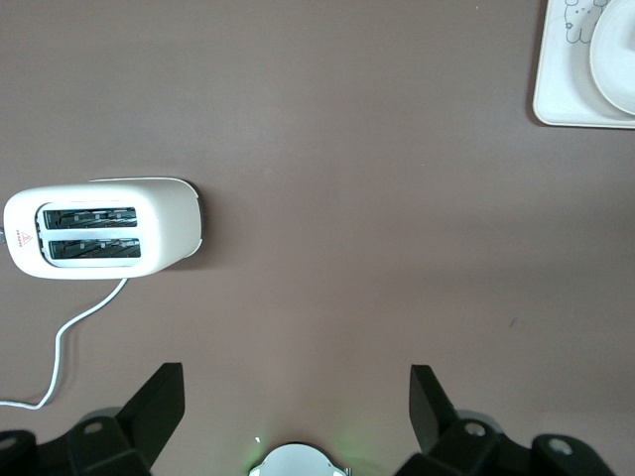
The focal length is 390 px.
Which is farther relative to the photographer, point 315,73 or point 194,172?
point 194,172

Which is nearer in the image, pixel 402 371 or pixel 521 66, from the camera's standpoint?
pixel 521 66

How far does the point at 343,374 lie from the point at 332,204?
12.26 inches

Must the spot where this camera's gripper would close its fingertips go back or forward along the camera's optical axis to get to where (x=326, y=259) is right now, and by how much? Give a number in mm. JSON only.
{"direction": "forward", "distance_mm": 499}

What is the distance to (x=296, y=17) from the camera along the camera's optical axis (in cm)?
59.2

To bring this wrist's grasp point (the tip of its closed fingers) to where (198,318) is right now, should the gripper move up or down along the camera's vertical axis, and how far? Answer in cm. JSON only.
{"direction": "down", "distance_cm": 7.7}

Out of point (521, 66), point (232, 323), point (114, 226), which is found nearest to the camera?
point (114, 226)

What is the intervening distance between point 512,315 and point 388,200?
299 millimetres

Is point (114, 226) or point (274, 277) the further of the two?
point (274, 277)

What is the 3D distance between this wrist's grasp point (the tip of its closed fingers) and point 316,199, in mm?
499

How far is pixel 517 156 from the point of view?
615 mm

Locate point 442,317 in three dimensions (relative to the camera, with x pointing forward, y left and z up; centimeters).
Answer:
(67.4, -21.3, -13.3)

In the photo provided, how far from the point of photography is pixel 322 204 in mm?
646

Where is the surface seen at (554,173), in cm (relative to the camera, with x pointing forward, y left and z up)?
(61.8, -37.8, 11.2)

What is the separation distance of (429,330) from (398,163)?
29.8 cm

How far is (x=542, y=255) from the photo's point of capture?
644 mm

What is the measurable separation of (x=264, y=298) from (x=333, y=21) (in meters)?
0.468

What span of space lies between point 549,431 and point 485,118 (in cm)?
58.1

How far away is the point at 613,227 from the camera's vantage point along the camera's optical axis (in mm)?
630

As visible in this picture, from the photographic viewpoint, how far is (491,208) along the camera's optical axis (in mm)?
633

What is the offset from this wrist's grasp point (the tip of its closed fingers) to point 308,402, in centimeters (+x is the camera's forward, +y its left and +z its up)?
(55.5, 1.3, -23.8)

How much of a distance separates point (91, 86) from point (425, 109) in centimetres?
54.5

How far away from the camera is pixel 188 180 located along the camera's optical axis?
0.649 metres

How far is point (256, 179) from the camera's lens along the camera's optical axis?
643 mm

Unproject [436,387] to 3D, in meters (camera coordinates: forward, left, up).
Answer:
(0.130, -0.039, -0.049)

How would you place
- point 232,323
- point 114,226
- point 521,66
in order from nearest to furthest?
point 114,226, point 521,66, point 232,323

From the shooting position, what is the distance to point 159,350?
0.713m
